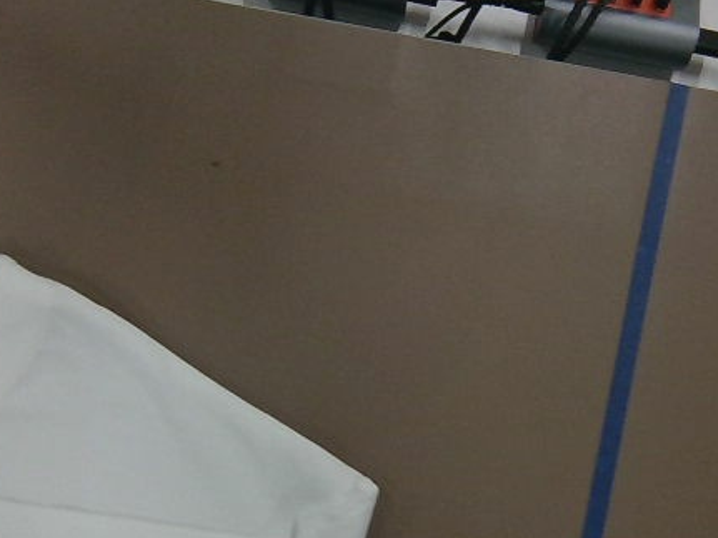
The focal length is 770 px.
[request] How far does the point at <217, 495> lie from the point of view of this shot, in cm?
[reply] Roughly 36.4 cm from the viewpoint.
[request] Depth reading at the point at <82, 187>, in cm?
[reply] I'd say 38.5 cm.
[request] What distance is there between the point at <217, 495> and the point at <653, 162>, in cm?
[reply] Close to 26.6 cm.
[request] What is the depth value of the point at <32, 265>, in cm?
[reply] About 38.2 cm from the camera.
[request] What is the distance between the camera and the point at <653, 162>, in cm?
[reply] I'd say 37.5 cm.
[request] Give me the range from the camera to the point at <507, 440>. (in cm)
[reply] Its depth is about 36.3 cm.
